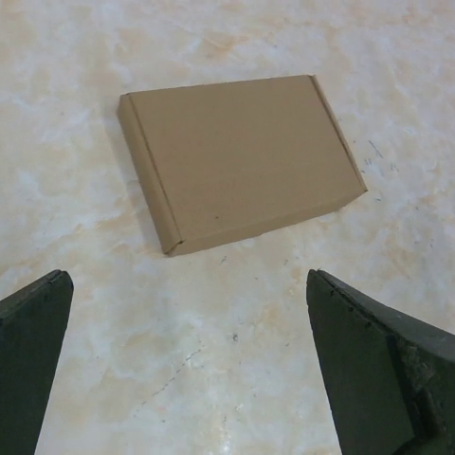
Tell me the gap between the fingertips and the box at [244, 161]. Use metres.
0.215 m
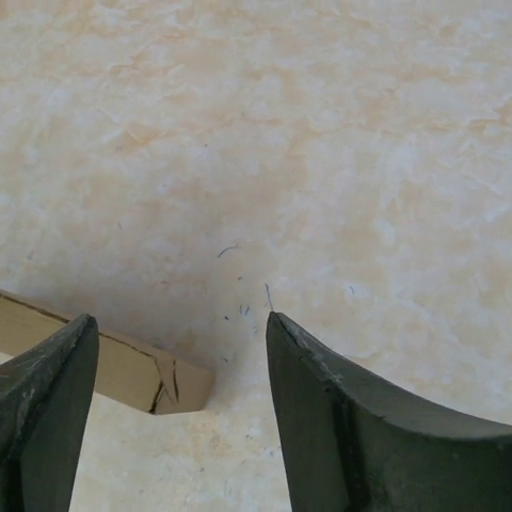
Tell me the gap between the fingertips and the paper box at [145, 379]. Use metres.
0.109 m
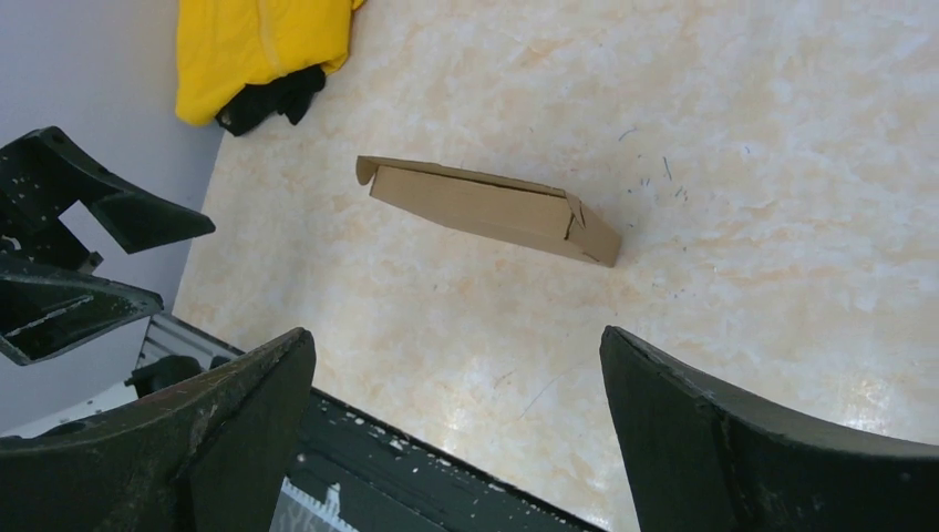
Tell me the gap between the fingertips and the box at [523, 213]. Use metres.
0.226 m
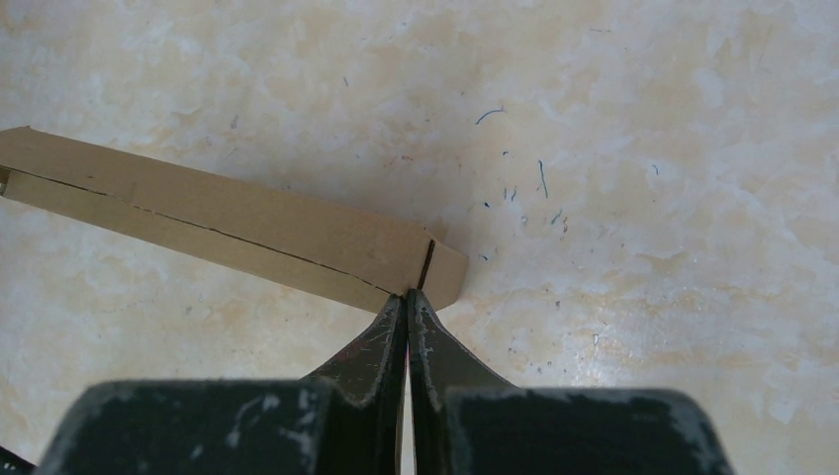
Tell me the gap between the fingertips and the box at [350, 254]. Use metres.
0.025 m
